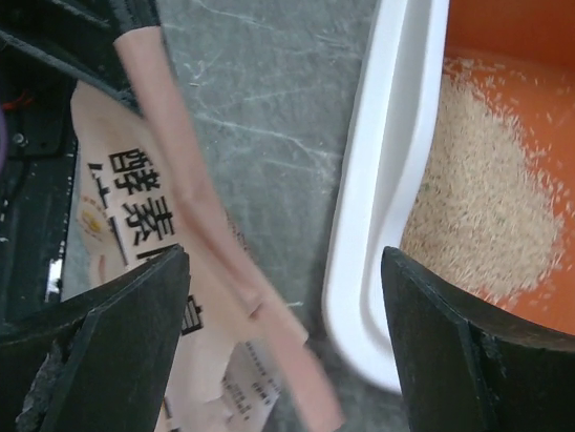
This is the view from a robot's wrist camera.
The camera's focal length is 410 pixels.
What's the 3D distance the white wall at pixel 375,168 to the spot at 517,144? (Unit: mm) From the white wall at pixel 375,168 to the spot at 517,144 it is 212 millimeters.
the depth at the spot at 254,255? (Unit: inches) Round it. Relative to the camera, the spot at 254,255 sits at a depth of 15 inches.
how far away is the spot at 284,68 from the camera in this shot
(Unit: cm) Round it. The distance from the camera to the spot at 284,68 is 44 centimeters.
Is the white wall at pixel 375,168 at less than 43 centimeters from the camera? yes
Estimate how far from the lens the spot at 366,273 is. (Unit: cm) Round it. In camera coordinates, the spot at 366,273 has a depth of 25 centimeters.
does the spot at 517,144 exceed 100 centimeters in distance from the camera no
